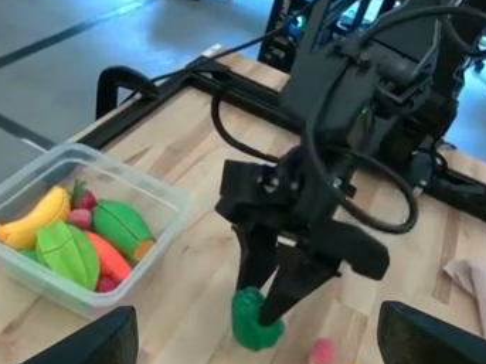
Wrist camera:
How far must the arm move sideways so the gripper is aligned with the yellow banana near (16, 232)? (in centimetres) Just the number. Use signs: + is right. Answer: -20.5
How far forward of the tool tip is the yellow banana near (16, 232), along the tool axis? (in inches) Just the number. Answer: 12.9
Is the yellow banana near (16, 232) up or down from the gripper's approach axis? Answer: down
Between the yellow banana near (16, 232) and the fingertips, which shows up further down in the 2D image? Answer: the fingertips
